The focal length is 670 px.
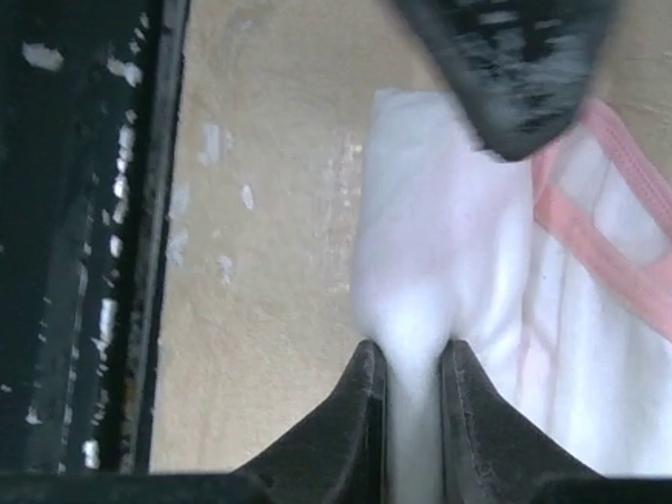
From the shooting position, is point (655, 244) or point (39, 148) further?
point (39, 148)

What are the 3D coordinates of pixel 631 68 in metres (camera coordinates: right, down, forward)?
(0.076, -0.047, 0.165)

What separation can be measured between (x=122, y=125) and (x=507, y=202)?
0.118 metres

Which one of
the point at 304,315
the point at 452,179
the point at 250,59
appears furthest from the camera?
the point at 250,59

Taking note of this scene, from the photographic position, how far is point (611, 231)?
0.514 ft

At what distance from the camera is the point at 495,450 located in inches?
3.23

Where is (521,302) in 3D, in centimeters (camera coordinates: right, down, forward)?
(4.3, 1.2, 15.2)

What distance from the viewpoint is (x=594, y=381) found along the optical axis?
0.148 meters

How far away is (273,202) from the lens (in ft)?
0.623

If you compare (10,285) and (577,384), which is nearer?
(577,384)

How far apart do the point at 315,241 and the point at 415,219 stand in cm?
4.5

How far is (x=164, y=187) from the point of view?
0.661ft

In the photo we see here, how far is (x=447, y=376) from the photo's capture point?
117 millimetres

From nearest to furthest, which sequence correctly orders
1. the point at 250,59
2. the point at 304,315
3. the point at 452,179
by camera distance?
the point at 452,179 → the point at 304,315 → the point at 250,59

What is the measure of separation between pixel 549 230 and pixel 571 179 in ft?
0.047

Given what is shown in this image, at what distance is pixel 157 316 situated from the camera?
19.4 cm

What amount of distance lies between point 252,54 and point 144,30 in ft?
0.116

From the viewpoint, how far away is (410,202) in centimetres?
14.7

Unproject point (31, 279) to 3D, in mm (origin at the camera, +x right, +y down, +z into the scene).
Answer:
(-87, 8, 204)

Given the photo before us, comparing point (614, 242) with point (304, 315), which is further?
point (304, 315)

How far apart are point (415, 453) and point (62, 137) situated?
0.147 m

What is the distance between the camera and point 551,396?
0.149 m
